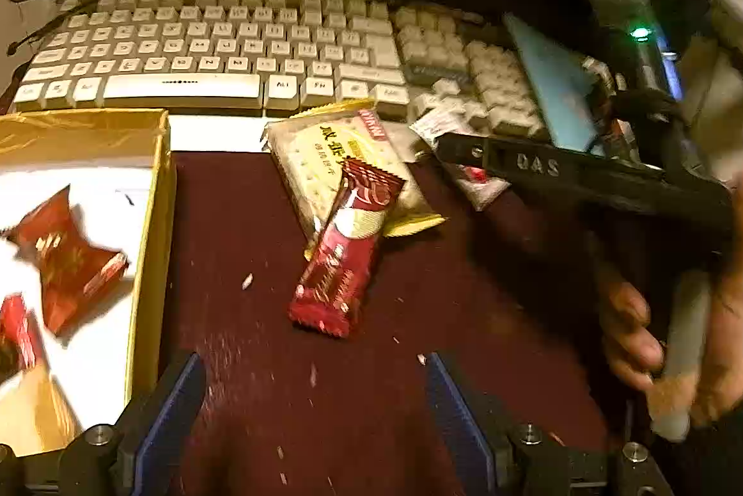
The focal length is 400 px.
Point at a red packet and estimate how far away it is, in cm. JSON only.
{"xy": [331, 289], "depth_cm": 17.7}
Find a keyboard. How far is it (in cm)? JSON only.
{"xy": [235, 49], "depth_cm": 24.3}
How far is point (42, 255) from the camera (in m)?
0.143
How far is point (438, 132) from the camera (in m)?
0.240
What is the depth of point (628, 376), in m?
0.151
